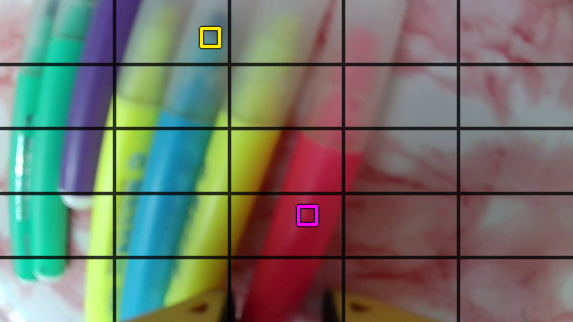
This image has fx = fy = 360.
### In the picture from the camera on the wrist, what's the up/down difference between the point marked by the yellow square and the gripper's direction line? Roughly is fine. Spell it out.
Sixty-eight millimetres up

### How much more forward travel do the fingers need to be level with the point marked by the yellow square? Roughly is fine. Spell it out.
Twenty-four millimetres

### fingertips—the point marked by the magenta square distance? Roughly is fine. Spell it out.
Thirty-three millimetres

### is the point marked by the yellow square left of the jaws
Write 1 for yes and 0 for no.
1

